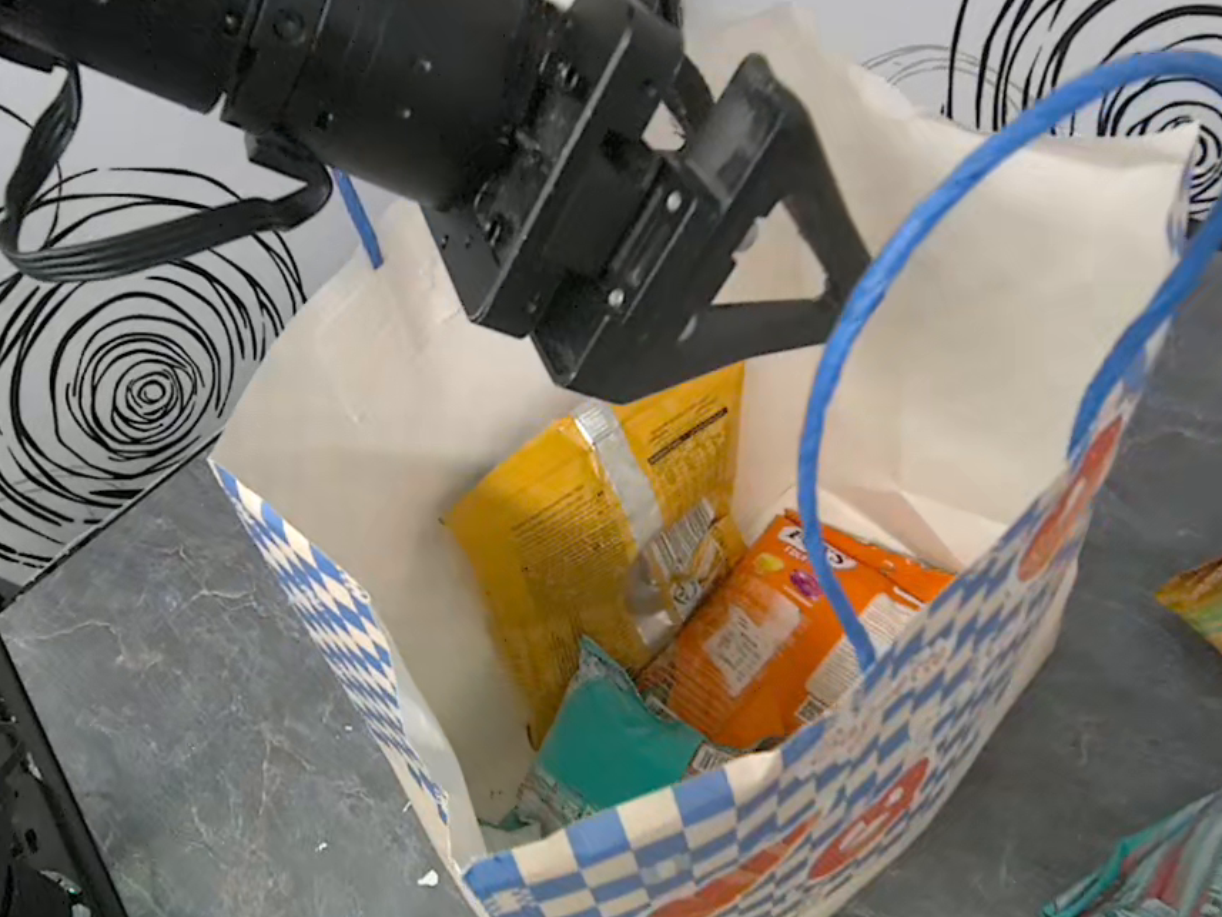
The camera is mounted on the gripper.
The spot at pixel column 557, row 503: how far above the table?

15 centimeters

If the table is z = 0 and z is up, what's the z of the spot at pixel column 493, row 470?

16 centimeters

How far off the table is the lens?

46 centimeters

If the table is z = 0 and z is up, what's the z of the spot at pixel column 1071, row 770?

0 centimeters

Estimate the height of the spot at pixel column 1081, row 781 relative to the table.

0 centimeters

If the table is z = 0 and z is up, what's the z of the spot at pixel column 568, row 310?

33 centimeters

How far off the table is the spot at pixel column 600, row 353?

32 centimeters

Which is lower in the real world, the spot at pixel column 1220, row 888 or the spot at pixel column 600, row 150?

the spot at pixel column 1220, row 888

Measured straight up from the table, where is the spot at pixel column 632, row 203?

34 centimeters

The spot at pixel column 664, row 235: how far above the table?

34 centimeters

